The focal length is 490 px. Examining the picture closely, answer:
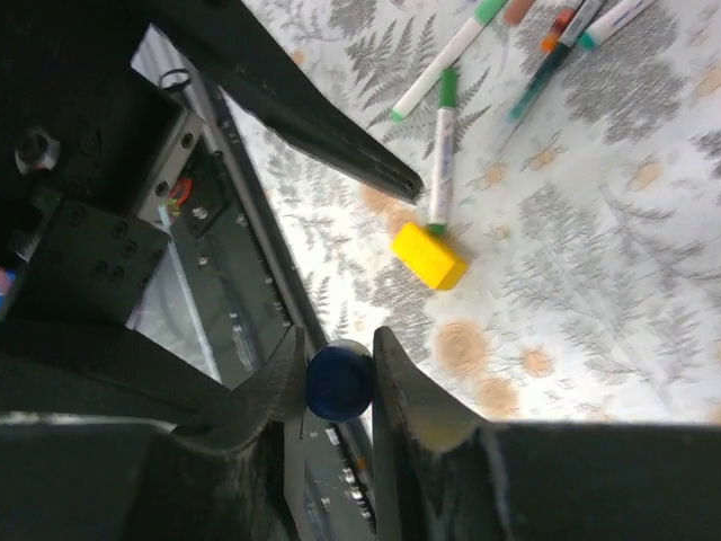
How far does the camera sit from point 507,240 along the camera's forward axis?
0.34m

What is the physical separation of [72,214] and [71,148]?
2.0cm

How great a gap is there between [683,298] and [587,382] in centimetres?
7.3

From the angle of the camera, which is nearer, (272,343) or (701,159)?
(701,159)

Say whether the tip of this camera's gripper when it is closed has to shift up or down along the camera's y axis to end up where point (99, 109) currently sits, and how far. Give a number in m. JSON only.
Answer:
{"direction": "up", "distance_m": 0.065}

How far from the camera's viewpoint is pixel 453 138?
0.37 metres

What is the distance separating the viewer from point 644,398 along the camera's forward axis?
0.939 feet

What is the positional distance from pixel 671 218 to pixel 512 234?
9.3 cm

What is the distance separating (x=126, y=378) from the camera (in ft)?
0.44

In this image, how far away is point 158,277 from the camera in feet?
1.98

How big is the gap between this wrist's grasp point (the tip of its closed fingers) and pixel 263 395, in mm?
60

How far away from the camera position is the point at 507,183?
0.34 meters

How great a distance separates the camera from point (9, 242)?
0.14 meters

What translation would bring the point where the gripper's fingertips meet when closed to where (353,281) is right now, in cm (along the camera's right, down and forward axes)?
(-0.1, -1.1, 27.1)

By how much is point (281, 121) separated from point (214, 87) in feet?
1.59

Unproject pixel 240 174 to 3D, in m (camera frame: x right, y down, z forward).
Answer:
(-0.131, -0.104, 0.525)

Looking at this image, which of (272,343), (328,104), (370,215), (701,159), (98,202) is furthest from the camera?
(272,343)

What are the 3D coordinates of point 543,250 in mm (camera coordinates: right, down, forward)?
(120, -13, 325)

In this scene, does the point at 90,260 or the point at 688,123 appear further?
the point at 688,123

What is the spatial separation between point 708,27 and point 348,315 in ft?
1.00

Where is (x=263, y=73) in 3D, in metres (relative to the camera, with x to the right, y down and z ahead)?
(-0.025, -0.051, 0.125)

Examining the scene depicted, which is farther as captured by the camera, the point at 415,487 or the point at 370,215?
the point at 370,215

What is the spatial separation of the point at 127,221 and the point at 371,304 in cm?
26.7

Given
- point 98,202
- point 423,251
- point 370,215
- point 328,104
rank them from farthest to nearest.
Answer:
point 370,215
point 423,251
point 98,202
point 328,104

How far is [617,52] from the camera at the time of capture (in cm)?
30.5

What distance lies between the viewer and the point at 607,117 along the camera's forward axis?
0.31 metres

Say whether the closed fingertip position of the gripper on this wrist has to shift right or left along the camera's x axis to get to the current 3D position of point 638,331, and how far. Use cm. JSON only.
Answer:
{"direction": "right", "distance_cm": 16.9}
